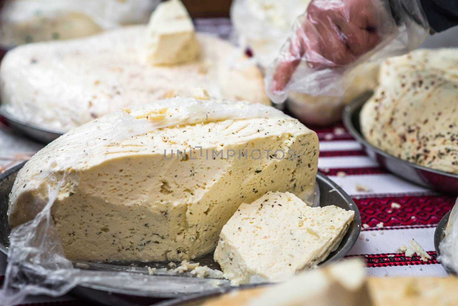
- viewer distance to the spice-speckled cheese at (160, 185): 49.1 cm
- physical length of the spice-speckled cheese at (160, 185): 25.0 cm
